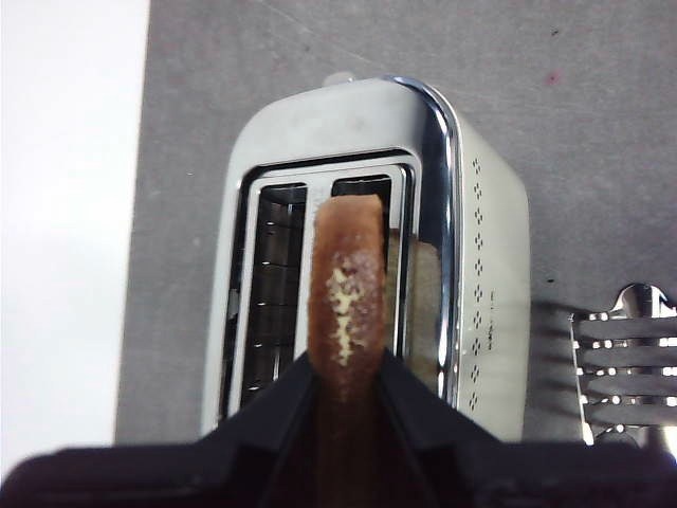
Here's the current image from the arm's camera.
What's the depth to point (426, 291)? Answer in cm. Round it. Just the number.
22

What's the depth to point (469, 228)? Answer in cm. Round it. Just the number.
24

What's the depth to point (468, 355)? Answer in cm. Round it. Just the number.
23

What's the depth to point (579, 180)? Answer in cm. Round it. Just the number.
36

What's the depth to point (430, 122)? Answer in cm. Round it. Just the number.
23

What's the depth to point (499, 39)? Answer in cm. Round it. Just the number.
40

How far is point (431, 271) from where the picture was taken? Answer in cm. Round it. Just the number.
22

